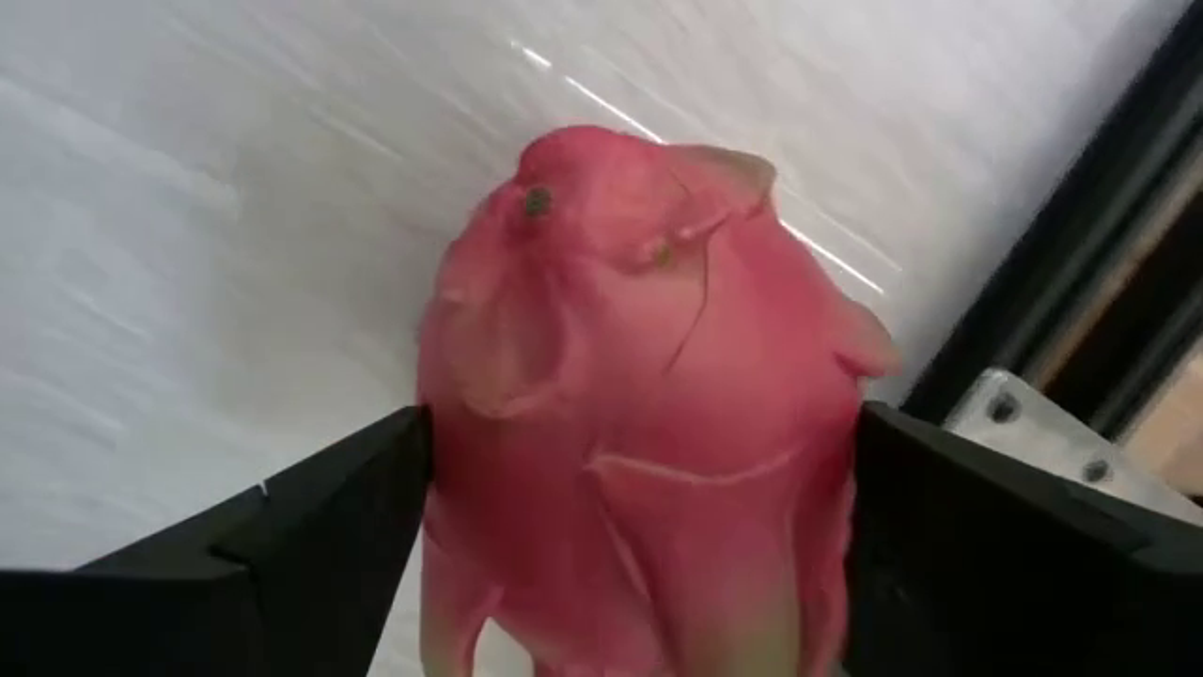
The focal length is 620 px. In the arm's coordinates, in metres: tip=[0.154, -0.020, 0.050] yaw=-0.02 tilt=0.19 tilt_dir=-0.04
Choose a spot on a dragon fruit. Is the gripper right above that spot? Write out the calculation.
Dragon fruit: pixel (630, 403)
Spot straight below the gripper: (655, 438)
Error right in the image: about -0.009 m
Error up in the image: about 0.018 m
Image right, in the arm's axes = (cos(yaw), sin(yaw)) = (cos(-0.02), sin(-0.02)) = (1.000, -0.020)
Image up, in the arm's axes = (-sin(yaw), cos(yaw)) = (0.020, 1.000)
Move = error right * image right + error up * image up = -0.009 * (1.000, -0.020) + 0.018 * (0.020, 1.000) = (-0.009, 0.018) m
New position = tip + move = (0.154, -0.020) + (-0.009, 0.018) = (0.145, -0.002) m
Distance to move = sqrt((-0.009)^2 + 0.018^2) = 0.02012 m
Lined up (within 0.02 m)? 0.02012 >= 0.02, so no
